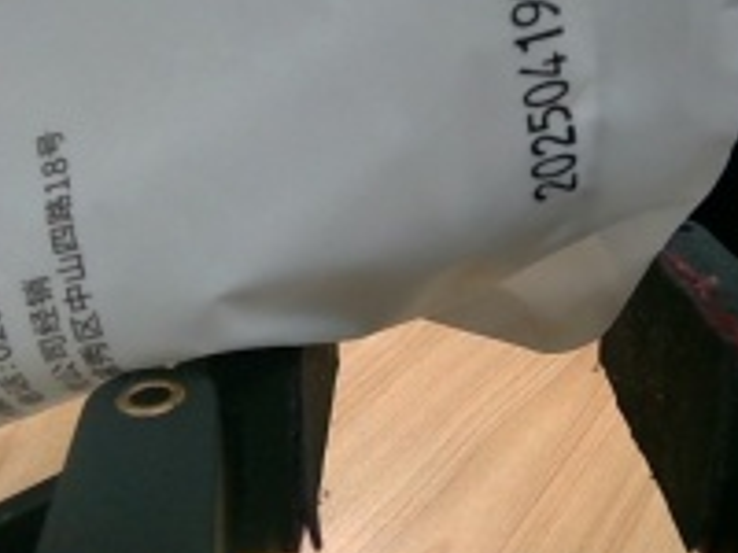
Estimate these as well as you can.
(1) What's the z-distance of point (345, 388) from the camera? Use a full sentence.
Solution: The depth at point (345, 388) is 0.284 m.
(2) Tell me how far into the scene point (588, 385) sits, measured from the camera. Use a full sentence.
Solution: From where the picture was taken, point (588, 385) is about 0.291 m away.
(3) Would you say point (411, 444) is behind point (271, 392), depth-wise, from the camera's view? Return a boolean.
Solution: true
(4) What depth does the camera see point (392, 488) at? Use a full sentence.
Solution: From the lens, point (392, 488) is about 0.246 m away.
